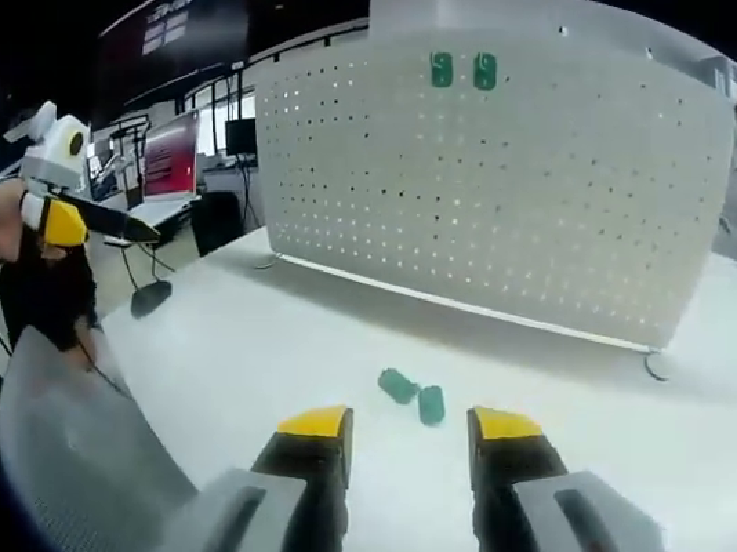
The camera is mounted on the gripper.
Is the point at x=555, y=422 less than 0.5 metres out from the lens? yes
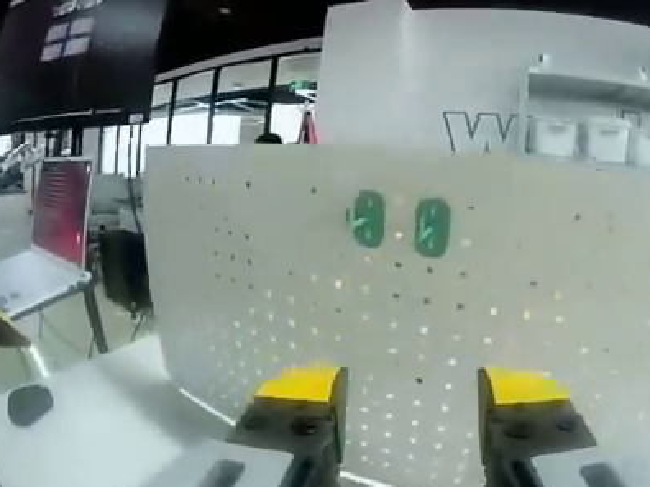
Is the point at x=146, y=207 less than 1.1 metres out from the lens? yes
